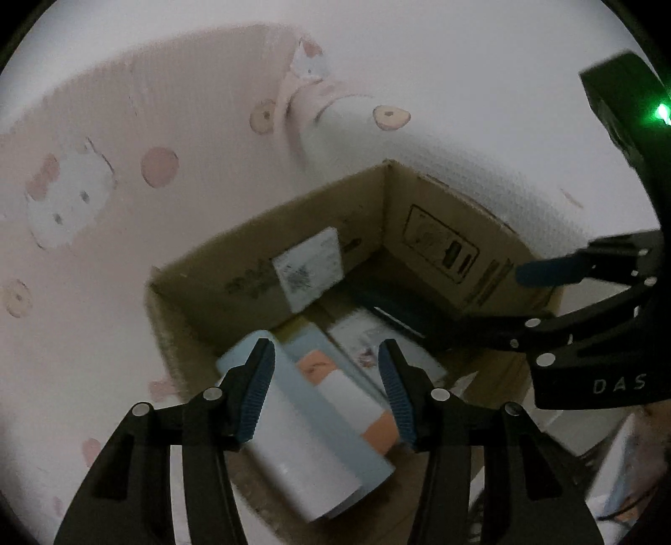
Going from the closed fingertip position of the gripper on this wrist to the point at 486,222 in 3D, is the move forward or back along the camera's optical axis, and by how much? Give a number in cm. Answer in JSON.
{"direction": "forward", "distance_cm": 5.8}

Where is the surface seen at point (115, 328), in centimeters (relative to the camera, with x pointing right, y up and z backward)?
(-36.0, -8.5, -31.3)

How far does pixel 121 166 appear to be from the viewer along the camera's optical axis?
10.50 inches

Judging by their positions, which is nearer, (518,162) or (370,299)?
(518,162)

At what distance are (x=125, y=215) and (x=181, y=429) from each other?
0.393 metres

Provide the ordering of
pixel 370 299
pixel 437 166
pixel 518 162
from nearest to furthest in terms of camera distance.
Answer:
pixel 518 162
pixel 437 166
pixel 370 299

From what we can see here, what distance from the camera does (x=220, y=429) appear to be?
0.064 m

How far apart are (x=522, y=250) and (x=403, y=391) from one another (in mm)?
169

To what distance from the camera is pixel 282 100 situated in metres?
0.362

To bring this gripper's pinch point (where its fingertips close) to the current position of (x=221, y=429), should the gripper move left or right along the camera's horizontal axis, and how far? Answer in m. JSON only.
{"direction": "left", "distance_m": 0.034}

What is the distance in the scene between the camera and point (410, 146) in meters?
0.255

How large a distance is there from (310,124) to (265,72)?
0.131 m

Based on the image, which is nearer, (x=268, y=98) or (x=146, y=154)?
(x=146, y=154)

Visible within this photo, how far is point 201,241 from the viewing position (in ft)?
1.304

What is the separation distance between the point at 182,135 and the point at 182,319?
0.989ft

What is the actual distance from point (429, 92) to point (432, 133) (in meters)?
0.105

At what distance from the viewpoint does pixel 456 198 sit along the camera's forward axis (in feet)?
0.668

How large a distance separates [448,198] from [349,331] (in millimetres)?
188

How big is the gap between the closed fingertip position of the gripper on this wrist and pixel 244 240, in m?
0.105

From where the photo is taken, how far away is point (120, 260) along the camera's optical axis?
31.9cm

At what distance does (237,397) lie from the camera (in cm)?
7.8

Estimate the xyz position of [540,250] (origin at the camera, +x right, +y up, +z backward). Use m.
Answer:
(0.188, 0.024, -0.176)

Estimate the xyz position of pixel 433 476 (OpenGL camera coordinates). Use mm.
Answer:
(25, -48, -45)

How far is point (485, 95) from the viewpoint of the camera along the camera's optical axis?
0.743ft

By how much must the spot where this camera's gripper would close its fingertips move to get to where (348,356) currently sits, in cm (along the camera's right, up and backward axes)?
(1.9, -5.7, -15.8)

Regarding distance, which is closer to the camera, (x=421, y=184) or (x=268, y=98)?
(x=421, y=184)

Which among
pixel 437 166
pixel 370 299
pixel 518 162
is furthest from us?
pixel 370 299
